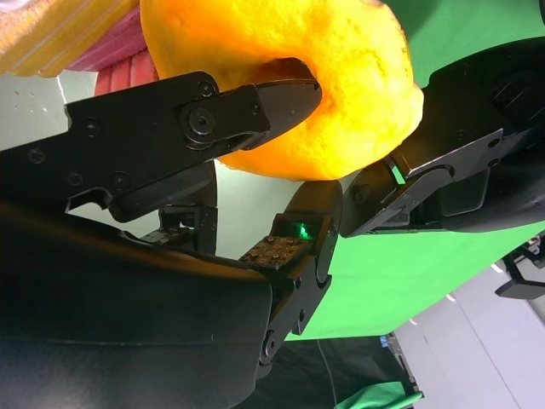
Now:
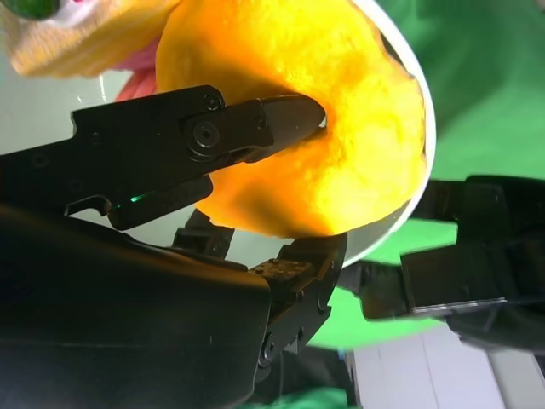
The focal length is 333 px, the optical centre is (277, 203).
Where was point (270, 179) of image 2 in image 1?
hidden
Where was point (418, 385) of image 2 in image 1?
[475, 358]
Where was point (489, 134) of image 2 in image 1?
[441, 54]
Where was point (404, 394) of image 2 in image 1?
[463, 371]
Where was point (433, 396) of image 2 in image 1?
[494, 365]
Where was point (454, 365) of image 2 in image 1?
[503, 326]
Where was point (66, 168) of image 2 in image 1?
on the gripper
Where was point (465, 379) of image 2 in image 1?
[519, 338]
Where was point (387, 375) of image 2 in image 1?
[441, 357]
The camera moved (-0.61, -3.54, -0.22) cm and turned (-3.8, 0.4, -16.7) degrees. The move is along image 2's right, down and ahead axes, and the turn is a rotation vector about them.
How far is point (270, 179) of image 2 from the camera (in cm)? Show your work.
Match in image 1: hidden, so can't triangulate
Depth ≈ 12.2 cm
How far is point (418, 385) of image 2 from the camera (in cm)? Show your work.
Match in image 1: (475, 358)
Lens distortion: small
Corrected for the turn = (475, 358) rotated by (3.8, -0.4, 16.7) degrees = (418, 379)
Shift in y = 379 - 385 = -6 px, too small to triangulate
Depth ≈ 209.6 cm
